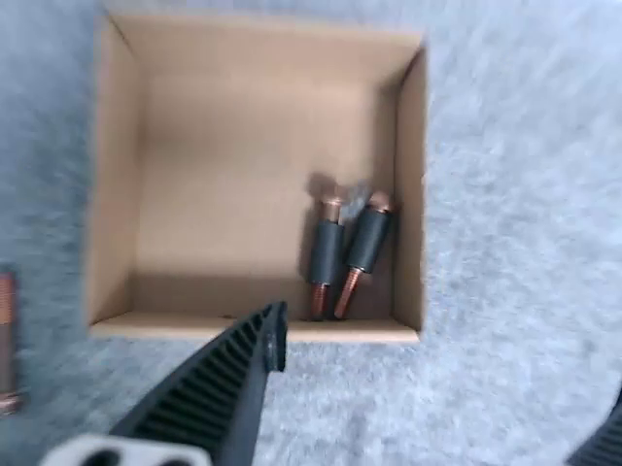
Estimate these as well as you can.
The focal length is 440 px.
Which is the more distant of the surface at column 143, row 323 and the surface at column 300, row 443? the surface at column 300, row 443
Distance from the surface at column 143, row 323 to the surface at column 542, row 377? 9.3 inches
How far is the surface at column 502, row 221 from where the picture was taken? 11.1 inches
What's the z-distance of the surface at column 577, row 88 from the camera? 11.6 inches
What's the camera's distance to the surface at column 86, row 234? 10.0 inches
Estimate the camera's range to the surface at column 279, row 180. 10.5 inches
Range to the surface at column 542, row 377? 10.7 inches
